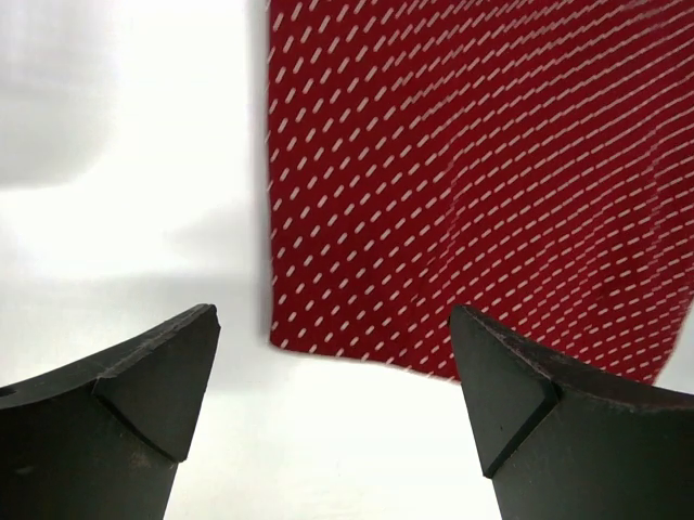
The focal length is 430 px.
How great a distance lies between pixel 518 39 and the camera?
292 millimetres

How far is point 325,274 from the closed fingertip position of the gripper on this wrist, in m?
0.120

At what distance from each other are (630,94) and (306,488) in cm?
37.8

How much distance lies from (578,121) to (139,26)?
0.299m

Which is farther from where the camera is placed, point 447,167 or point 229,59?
point 447,167

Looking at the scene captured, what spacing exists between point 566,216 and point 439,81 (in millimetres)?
141

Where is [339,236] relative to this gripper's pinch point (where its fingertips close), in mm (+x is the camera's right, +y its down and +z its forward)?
(-1, -35, 119)

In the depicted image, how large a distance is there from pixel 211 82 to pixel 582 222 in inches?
11.12

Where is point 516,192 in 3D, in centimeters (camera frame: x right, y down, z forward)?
(12.0, -5.3, 30.5)

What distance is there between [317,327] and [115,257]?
4.91 inches

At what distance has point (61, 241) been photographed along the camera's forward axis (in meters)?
0.228

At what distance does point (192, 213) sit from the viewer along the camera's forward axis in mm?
249

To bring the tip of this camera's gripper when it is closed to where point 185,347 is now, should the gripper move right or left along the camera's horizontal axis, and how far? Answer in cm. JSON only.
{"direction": "left", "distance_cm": 4.1}

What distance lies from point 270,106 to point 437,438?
26.1cm

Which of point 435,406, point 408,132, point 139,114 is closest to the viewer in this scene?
point 139,114

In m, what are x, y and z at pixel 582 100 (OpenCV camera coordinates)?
(0.173, -0.124, 0.313)

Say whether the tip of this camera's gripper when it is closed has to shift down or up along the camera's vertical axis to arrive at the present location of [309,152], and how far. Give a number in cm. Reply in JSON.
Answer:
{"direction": "up", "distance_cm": 8.6}

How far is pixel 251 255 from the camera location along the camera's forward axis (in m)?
0.262

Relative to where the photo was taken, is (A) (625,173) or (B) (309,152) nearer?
(B) (309,152)

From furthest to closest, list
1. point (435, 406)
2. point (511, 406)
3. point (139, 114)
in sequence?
point (435, 406) → point (139, 114) → point (511, 406)

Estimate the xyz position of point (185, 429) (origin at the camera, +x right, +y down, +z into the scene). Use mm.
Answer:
(-49, 48, 125)

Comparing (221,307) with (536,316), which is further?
(536,316)

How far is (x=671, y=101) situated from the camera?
1.098 ft

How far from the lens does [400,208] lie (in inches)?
10.96

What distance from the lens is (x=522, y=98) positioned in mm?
298

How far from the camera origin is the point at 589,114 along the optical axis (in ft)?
1.037

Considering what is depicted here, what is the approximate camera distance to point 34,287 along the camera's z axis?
0.225 m
